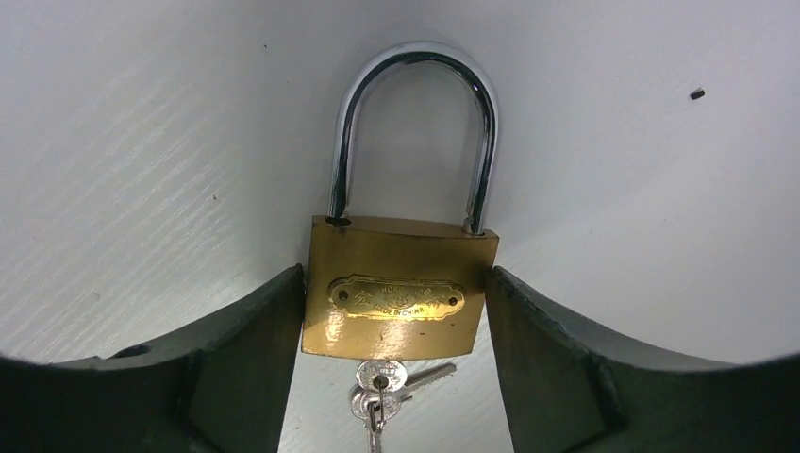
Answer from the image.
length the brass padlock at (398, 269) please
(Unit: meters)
0.11 meters
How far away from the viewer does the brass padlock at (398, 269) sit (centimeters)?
14 centimeters
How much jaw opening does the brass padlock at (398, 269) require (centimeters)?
6 centimeters
